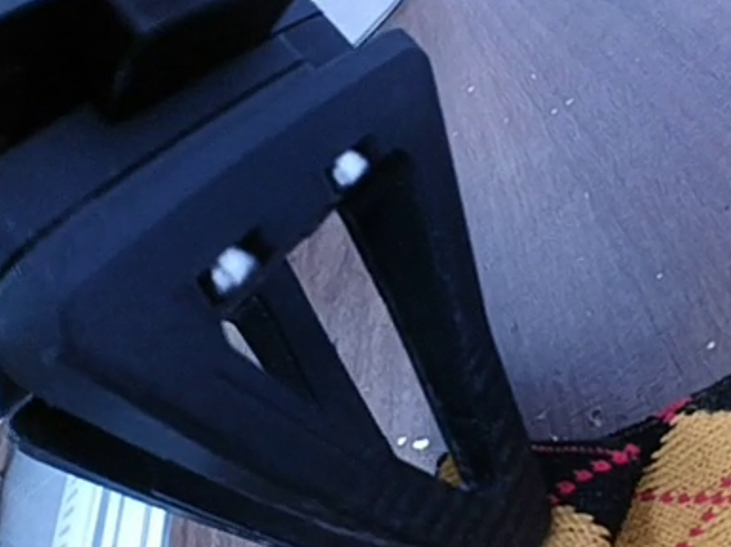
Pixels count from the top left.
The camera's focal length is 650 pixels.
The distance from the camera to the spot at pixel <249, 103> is 0.067 meters.
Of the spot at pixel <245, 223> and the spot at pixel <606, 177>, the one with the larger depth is the spot at pixel <606, 177>.
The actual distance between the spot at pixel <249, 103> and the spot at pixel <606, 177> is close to 0.111 meters.
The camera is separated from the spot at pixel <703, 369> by 0.104 meters.
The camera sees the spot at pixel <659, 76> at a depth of 0.157 meters.
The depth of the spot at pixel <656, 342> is 0.116 meters.
